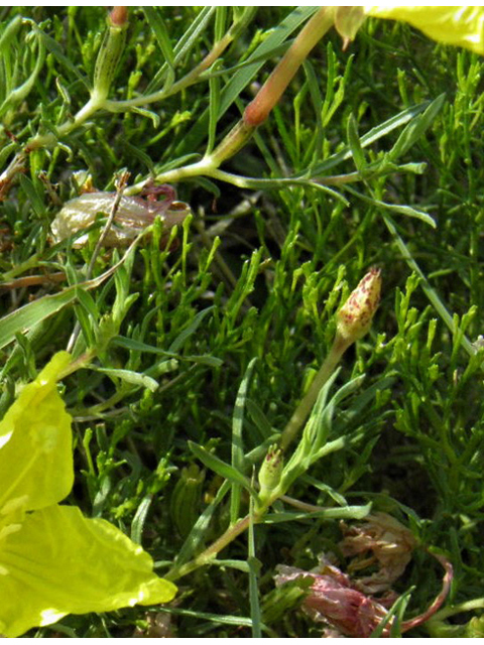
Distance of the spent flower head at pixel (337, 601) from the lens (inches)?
10.3 inches
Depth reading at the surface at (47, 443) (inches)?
9.3 inches
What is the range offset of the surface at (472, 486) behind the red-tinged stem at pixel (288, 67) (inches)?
1.8 inches
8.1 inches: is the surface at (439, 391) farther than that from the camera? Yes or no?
Yes
